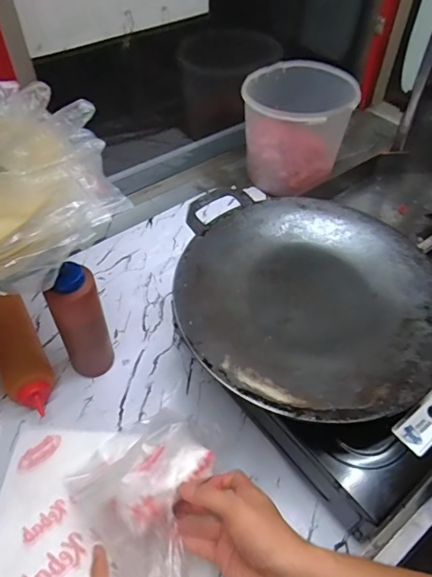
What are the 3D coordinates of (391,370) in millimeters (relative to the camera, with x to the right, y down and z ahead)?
(190, 89, 476)

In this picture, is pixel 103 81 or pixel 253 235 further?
pixel 103 81

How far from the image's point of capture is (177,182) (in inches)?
32.80

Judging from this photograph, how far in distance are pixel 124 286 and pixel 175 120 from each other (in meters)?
0.458

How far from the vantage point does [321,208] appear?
632 millimetres

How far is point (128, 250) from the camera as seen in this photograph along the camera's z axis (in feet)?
2.497

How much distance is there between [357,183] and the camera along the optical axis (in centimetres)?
80.4

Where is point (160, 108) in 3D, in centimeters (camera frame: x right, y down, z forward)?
(-12.2, -39.6, 96.7)

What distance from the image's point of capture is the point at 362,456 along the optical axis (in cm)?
46.2

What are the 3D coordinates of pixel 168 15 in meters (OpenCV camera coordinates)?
(-0.070, -0.405, 0.653)

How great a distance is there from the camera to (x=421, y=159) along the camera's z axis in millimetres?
1096

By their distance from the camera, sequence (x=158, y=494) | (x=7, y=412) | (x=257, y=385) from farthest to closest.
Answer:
(x=7, y=412) > (x=257, y=385) > (x=158, y=494)

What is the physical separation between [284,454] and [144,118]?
78.0cm

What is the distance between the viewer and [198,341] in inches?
19.36

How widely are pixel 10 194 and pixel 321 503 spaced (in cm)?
45.9

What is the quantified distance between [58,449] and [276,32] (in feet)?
3.707

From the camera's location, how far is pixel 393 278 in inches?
22.08

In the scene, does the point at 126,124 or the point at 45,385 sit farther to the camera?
the point at 126,124

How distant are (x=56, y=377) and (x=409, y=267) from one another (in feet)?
1.608

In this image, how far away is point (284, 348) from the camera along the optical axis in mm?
490

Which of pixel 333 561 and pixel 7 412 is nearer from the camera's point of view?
pixel 333 561

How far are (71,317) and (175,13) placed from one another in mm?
479

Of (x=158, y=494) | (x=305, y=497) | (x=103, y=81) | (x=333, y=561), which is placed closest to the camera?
(x=333, y=561)
